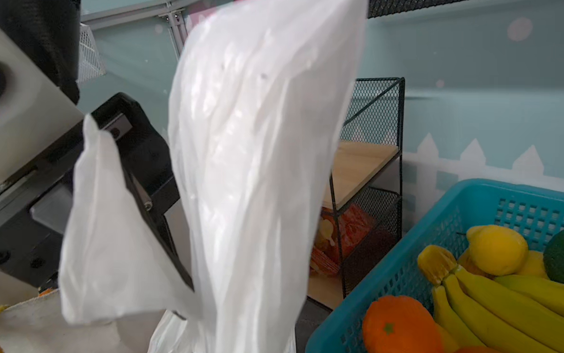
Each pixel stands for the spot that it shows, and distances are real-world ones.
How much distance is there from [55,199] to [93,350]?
0.756 feet

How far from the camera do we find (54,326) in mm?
258

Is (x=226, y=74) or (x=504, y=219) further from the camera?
(x=504, y=219)

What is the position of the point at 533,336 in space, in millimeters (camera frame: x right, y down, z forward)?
(236, 142, 312)

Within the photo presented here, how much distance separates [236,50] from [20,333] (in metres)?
0.313

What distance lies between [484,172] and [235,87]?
484mm

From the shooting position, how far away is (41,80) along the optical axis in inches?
4.21

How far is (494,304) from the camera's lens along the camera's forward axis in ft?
1.132

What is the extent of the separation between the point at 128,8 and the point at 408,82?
63.2cm

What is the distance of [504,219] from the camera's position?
0.437 m

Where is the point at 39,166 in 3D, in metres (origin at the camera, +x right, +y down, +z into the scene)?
(-0.115, -0.004, 0.143)

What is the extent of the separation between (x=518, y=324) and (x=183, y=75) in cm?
39.3

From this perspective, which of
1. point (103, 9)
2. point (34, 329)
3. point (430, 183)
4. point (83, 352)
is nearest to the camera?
point (34, 329)

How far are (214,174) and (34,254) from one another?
0.139m

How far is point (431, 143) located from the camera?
49.2 cm

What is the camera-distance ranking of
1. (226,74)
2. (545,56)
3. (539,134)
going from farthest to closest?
(539,134) → (545,56) → (226,74)

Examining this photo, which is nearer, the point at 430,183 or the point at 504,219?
the point at 504,219

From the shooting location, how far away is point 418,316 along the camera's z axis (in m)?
0.280

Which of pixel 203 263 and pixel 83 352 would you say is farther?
pixel 83 352

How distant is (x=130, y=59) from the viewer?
0.772 m

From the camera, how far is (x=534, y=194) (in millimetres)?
409

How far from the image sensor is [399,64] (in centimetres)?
48.4

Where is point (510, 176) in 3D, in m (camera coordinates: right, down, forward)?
(0.291, 0.003, 0.434)
